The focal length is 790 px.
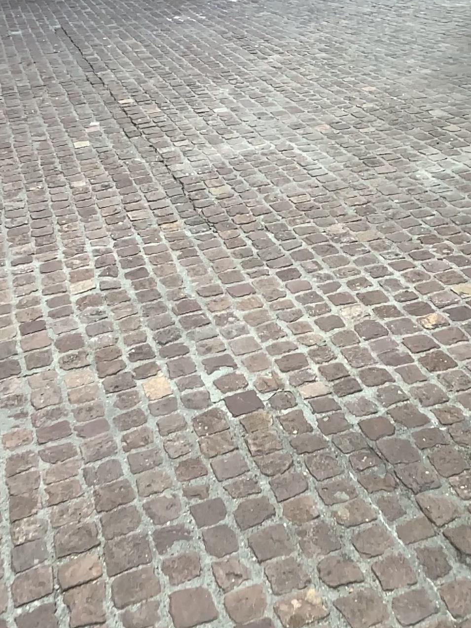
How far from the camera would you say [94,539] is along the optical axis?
1.93 m

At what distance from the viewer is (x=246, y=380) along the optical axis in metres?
2.44

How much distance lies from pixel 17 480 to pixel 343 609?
38.1 inches

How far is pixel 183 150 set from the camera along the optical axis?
4.36m

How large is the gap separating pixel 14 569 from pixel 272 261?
160 cm

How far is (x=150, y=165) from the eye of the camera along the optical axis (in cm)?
421

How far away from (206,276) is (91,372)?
2.22 feet

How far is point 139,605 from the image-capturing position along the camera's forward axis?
5.72 feet

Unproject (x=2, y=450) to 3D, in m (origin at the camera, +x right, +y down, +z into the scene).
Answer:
(-0.66, 0.39, 2.28)

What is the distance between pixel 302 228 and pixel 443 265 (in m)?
0.66

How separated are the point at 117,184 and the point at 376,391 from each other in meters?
2.17

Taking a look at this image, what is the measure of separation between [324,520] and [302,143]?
9.17 ft

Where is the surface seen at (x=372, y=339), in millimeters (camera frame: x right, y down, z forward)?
(449, 83, 2558)

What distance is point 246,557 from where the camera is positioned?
1828 mm

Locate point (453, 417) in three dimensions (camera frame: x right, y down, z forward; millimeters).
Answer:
(614, 290, 2187)

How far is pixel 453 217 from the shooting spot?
333cm

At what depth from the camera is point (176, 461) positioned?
7.06 feet

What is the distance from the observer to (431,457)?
6.74ft
